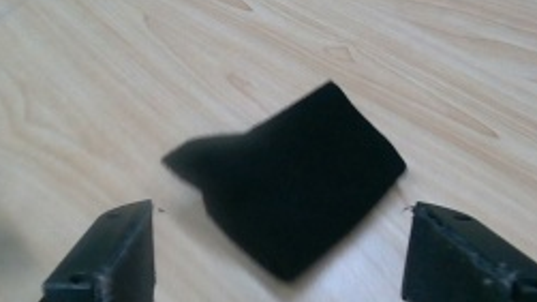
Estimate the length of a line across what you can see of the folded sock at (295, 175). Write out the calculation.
Physical size ≈ 6.8 cm
Opposite edges: (252, 127), (348, 234)
Apparent size = √((348 − 252)² + (234 − 127)²) = 144 px
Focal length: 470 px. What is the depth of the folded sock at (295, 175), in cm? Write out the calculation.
Distance = focal length × physical size ÷ apparent size = 470 × 6.8 ÷ 144 = 22.2 cm
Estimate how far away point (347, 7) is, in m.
0.31
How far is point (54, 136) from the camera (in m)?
0.28
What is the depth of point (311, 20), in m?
0.30
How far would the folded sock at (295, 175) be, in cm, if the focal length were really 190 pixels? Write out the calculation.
Distance = focal length × physical size ÷ apparent size = 190 × 6.8 ÷ 144 = 9.0 cm
